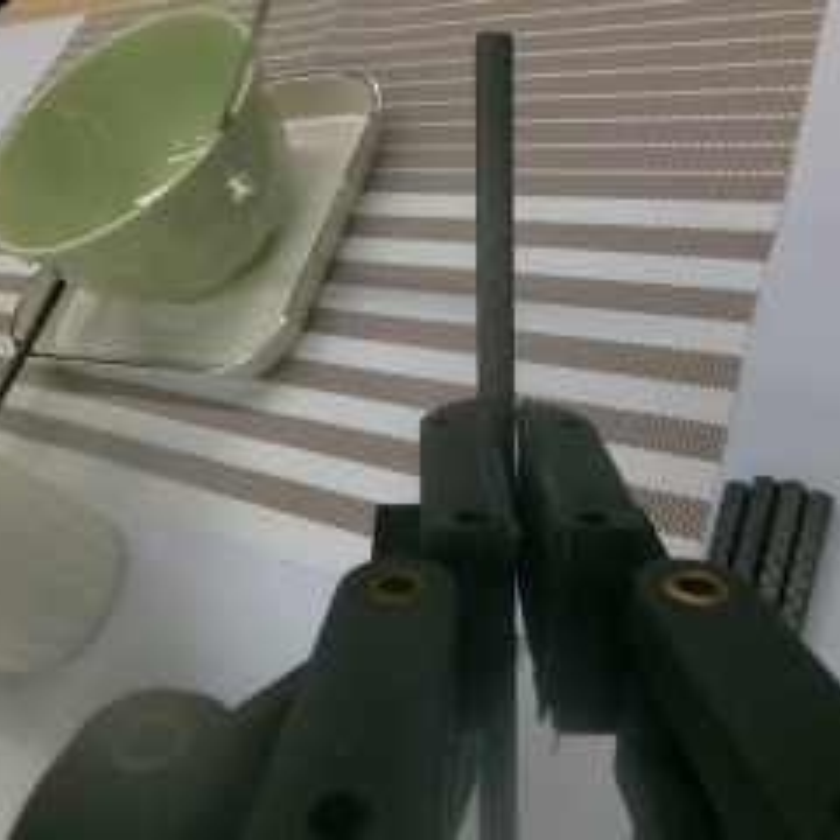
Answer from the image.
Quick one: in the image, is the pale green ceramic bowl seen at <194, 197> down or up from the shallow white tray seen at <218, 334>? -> up
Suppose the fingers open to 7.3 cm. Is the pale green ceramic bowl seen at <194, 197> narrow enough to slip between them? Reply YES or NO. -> NO
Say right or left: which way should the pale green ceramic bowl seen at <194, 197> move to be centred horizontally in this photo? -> right
